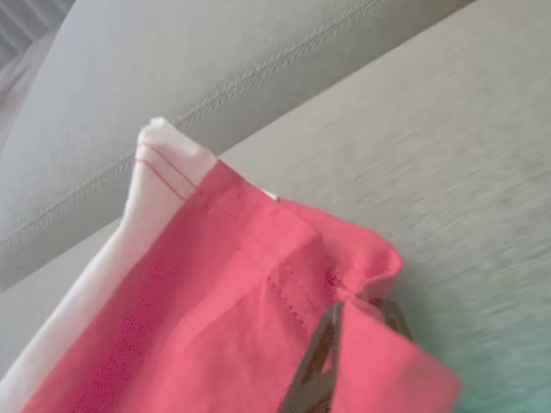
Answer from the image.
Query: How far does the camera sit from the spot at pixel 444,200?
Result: It's roughly 13.2 cm from the lens.
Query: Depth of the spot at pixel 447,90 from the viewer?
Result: 17.2 cm from the camera.
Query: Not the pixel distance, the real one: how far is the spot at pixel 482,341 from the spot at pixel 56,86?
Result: Just about 58.1 cm.
